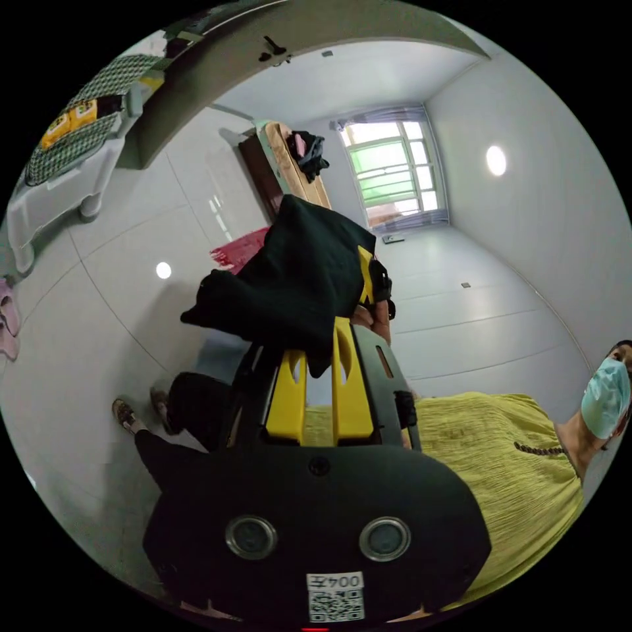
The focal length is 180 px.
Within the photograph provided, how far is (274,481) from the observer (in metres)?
0.040

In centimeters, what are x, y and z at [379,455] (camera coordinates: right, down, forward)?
(1.9, 4.2, 4.7)

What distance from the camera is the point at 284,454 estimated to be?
4.8cm

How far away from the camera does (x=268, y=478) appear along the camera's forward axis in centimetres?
4.1

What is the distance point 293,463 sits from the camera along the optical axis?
4.5cm

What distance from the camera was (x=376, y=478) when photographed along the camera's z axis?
0.041 metres

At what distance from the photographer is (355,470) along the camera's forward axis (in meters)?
0.044

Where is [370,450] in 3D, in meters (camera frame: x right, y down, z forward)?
(0.016, 0.041, 0.049)

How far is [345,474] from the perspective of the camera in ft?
0.140

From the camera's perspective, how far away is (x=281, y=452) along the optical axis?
1.89 inches

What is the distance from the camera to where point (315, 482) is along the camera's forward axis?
0.041 m
